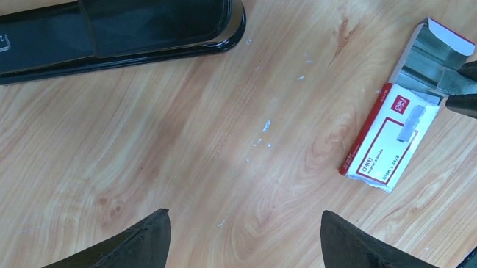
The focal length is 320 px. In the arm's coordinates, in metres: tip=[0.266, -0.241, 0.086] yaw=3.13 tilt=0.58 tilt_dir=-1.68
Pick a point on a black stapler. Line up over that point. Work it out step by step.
Black stapler: at (84, 36)
Spot straight below the gripper: (237, 169)
Gap right in the image ~ -0.070 m
Gap up in the image ~ 0.079 m
Image right, in the arm's axes = (cos(yaw), sin(yaw)) = (cos(3.13), sin(3.13)) = (-1.000, 0.012)
Image up, in the arm's axes = (-sin(yaw), cos(yaw)) = (-0.012, -1.000)
Move = gap right * image right + gap up * image up = -0.070 * (-1.000, 0.012) + 0.079 * (-0.012, -1.000) = (0.069, -0.080) m
Goal = tip + move = (0.266, -0.241) + (0.069, -0.080) = (0.335, -0.321) m
Length of the move = sqrt(0.069**2 + (-0.080)**2) = 0.106 m
Lined up before the move (within 0.02 m)? 0.106 >= 0.02, so no
